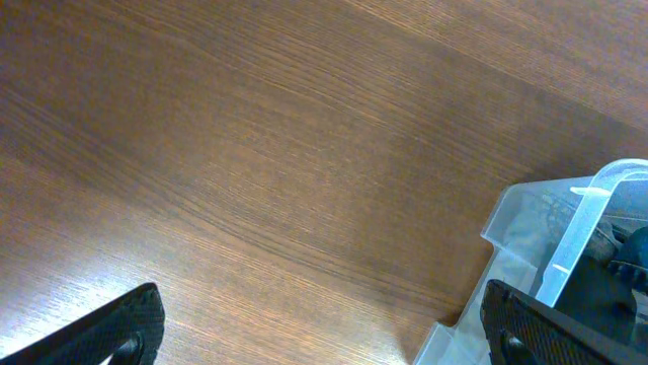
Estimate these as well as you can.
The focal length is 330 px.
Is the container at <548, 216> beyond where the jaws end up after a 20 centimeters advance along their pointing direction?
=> No.
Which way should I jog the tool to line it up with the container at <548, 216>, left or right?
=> Right.
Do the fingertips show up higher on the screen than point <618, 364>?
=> Yes.
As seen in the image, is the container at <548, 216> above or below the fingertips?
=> Above.
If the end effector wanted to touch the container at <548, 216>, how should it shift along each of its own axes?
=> Right 18.8 centimeters, down 7.3 centimeters and forward 16.3 centimeters.
